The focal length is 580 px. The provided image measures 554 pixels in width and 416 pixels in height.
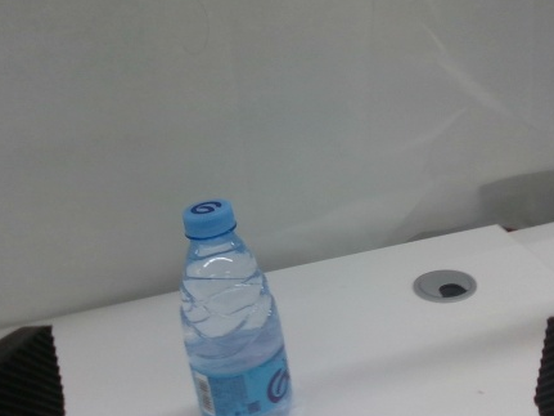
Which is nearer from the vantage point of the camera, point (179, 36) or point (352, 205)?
point (179, 36)

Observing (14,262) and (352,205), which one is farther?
(352,205)

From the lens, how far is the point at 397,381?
0.442m

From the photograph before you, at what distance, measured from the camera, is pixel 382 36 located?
1.980 ft

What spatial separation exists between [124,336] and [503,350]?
13.57 inches

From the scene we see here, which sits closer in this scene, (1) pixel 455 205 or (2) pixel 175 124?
(2) pixel 175 124

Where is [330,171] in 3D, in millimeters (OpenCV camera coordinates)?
(60, -40, 644)

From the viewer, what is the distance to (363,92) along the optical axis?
2.032ft

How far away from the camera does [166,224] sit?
2.049ft

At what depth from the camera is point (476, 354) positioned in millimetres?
456

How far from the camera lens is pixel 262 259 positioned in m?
0.665

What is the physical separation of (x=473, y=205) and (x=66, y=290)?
0.482 meters

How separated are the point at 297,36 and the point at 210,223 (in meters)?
0.292

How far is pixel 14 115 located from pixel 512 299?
0.487m

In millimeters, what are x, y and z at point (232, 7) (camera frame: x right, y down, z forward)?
(-43, -190, 553)

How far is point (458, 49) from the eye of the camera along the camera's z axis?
63.2 centimetres

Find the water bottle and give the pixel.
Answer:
[237,349]

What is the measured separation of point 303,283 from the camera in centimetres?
61.1
